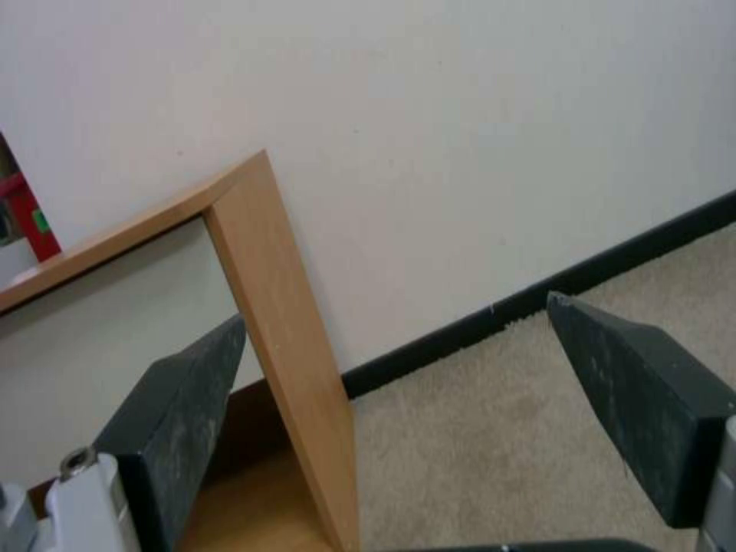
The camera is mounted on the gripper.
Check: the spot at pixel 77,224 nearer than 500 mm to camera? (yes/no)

No.

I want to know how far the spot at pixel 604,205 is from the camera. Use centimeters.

About 80.5 cm.

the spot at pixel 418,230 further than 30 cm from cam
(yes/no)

Yes.

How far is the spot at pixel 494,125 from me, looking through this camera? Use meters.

About 0.731 m.

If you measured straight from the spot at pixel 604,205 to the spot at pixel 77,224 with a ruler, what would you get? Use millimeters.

About 1067 mm.

